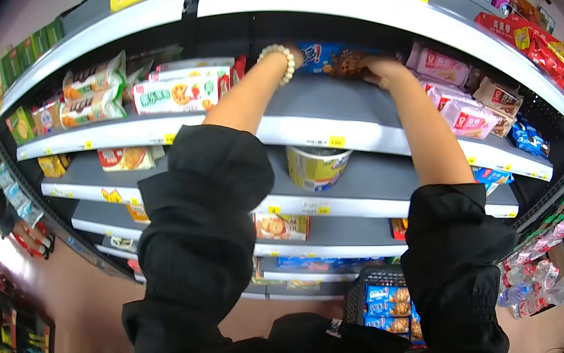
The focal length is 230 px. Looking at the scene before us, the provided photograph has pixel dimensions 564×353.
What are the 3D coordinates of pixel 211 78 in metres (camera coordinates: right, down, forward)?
(-0.109, -0.147, 0.315)

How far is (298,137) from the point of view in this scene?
0.344 m

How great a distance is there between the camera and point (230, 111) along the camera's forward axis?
245mm

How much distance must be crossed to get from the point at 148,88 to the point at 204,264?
0.327 metres

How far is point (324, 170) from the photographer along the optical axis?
0.438 meters

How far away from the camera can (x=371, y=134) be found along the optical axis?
340 mm

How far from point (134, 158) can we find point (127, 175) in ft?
0.241

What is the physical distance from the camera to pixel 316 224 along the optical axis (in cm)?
66.7

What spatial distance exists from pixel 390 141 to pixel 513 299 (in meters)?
2.175

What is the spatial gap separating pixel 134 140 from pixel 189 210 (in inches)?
11.63

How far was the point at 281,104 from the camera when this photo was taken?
364 mm

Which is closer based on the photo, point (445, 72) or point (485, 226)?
point (485, 226)

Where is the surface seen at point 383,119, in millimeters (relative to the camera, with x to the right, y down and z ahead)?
(163, -96, 343)

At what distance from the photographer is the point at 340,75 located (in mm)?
448

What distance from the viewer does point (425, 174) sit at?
9.74 inches

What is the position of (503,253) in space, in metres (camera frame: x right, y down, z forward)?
(0.211, 0.071, 0.134)

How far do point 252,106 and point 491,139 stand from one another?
0.498 metres

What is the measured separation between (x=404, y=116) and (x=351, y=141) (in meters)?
0.093

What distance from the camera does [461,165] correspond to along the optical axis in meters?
0.206

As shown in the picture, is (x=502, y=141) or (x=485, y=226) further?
(x=502, y=141)
